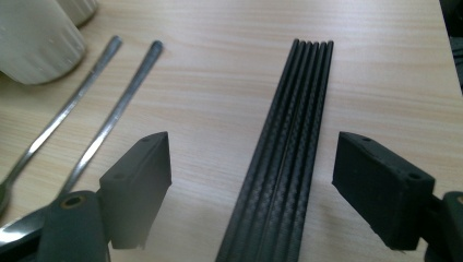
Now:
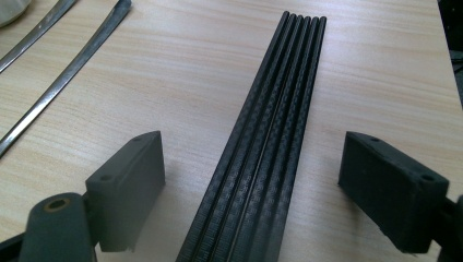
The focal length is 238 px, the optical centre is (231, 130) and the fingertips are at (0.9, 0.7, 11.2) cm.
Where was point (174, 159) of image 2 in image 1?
[207, 177]
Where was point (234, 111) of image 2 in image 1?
[254, 134]
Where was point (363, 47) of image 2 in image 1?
[369, 66]
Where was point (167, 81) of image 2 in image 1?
[197, 111]
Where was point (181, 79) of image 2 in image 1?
[208, 108]
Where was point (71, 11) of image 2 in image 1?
[115, 56]
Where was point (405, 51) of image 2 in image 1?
[411, 66]
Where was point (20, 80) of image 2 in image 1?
[82, 118]
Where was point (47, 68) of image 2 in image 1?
[100, 106]
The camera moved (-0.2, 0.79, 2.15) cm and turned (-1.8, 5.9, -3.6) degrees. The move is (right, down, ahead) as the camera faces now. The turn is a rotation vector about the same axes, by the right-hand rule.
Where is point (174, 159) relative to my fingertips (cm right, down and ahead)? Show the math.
Match in image 1: (207, 177)
Lens distortion: small
With the camera's turn undone = (207, 177) rotated by (1.8, -5.9, 3.6) degrees = (179, 168)
Parallax in y = 168 - 159 = 9 px, too small to triangulate
Depth by eye ≈ 10.8 cm
Right of the camera = (x - centre x) · depth / focal length = (174 - 231) · 10.8 / 238 = -2.6 cm
Down from the camera = (y - centre y) · depth / focal length = (159 - 130) · 10.8 / 238 = 1.3 cm
From the fingertips = (right, down, depth) - fingertips = (-2.6, 1.3, 10.8) - (0.9, 0.7, 11.2) = (-3.5, 0.6, -0.4) cm
Would the fingertips close on that exact spot? maybe
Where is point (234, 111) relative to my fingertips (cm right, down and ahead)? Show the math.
Match in image 1: (254, 134)
Lens distortion: small
With the camera's turn undone = (254, 134) rotated by (1.8, -5.9, 3.6) degrees = (229, 127)
Parallax in y = 127 - 111 = 16 px
Pixels from centre = 127 - 130 = -3 px
Depth = (focal length · move down - pixels from centre · move ahead) / parallax = (238 · 0.79 - (-3) · 2.15) / 16 = (188.02 - (-6.45)) / 16 = 194.47 / 16 = 12.2 cm
Right of the camera = (x - centre x) · depth / focal length = (234 - 231) · 12.2 / 238 = 0.2 cm
Down from the camera = (y - centre y) · depth / focal length = (111 - 130) · 12.2 / 238 = -1.0 cm
From the fingertips = (right, down, depth) - fingertips = (0.2, -1.0, 12.2) - (0.9, 0.7, 11.2) = (-0.7, -1.7, 1.0) cm
Would the fingertips close on that exact spot? maybe
